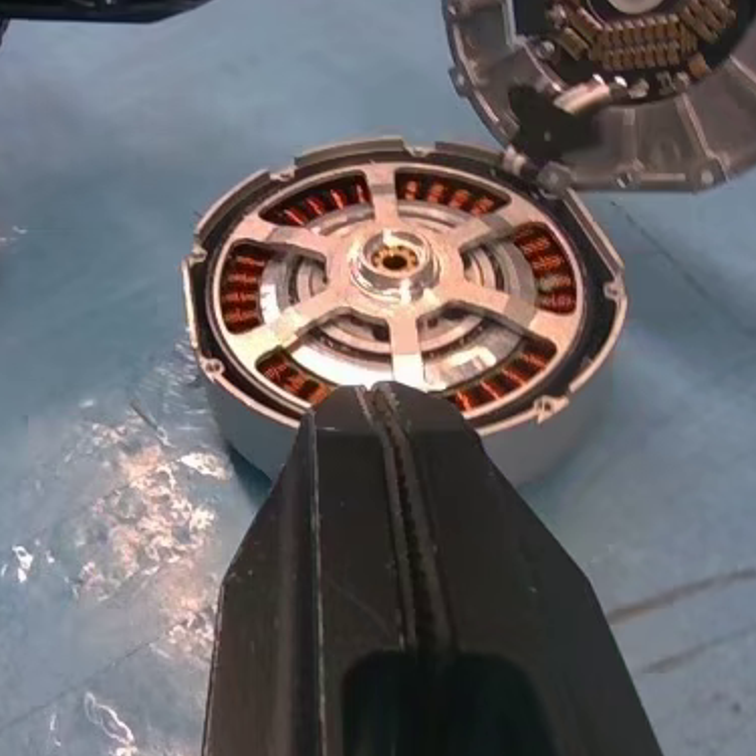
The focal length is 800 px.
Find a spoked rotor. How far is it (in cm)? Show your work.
Location: (339, 283)
Opposite edges: (185, 302), (626, 313)
Apparent span = √((626 - 185)² + (313 - 302)²) = 441 px
Real span ≈ 9.3 cm
Distance from the camera = focal length × real span / apparent span = 800 × 9.3 / 441 = 16.9 cm
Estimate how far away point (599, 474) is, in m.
0.17
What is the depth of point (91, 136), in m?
0.28
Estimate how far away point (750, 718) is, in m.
0.14
